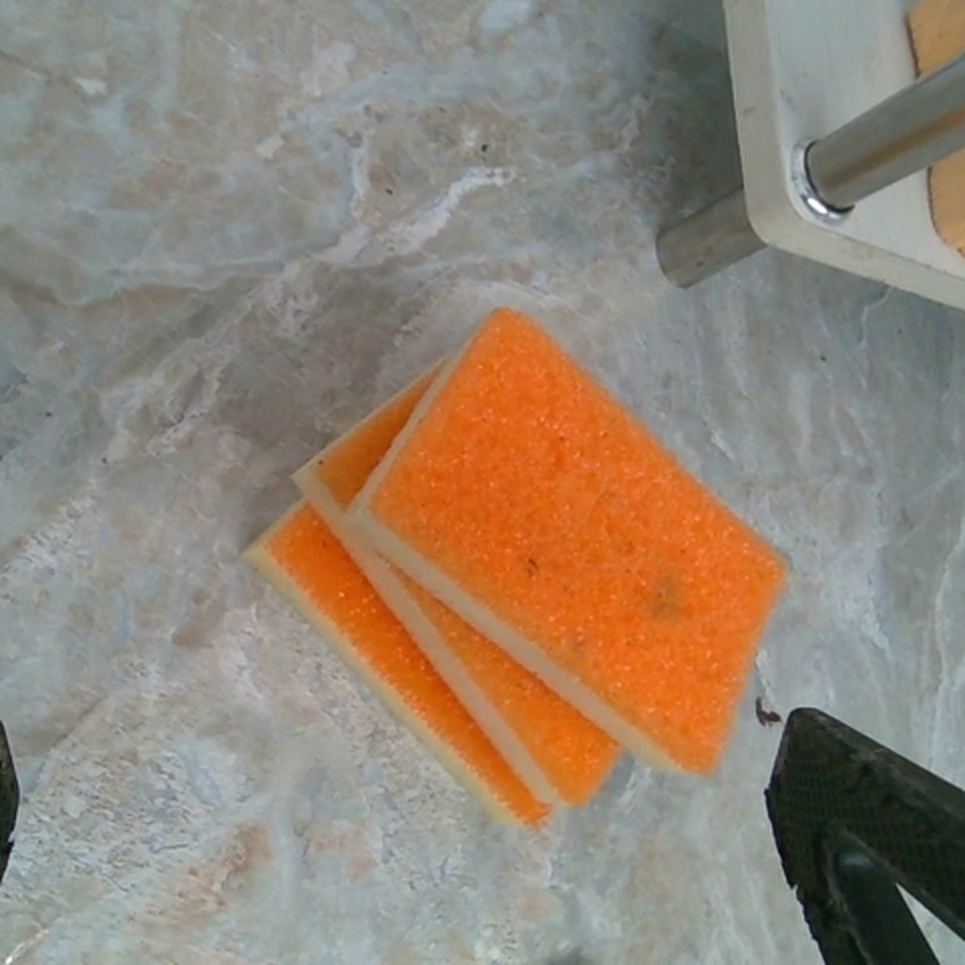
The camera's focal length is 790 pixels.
What's the grasp width for the pale orange sponge at pixel column 525, row 497 (cm)?
6.9 centimetres
Estimate the distance from the camera to the pale orange sponge at pixel column 525, row 497. (in cm)
19.0 centimetres
